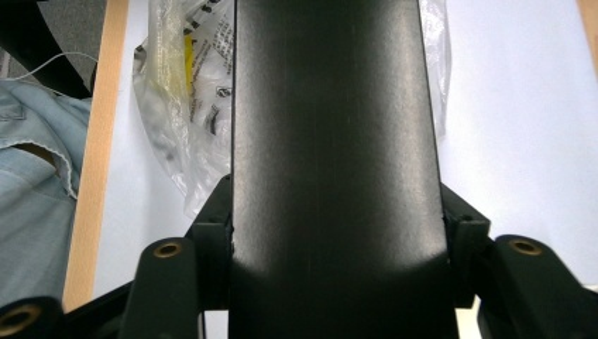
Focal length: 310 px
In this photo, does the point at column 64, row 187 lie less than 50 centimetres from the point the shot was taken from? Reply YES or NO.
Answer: YES.
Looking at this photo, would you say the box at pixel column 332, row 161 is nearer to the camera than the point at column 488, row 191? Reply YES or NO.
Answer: YES.
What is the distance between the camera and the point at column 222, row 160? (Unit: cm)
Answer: The depth is 26.9 centimetres.
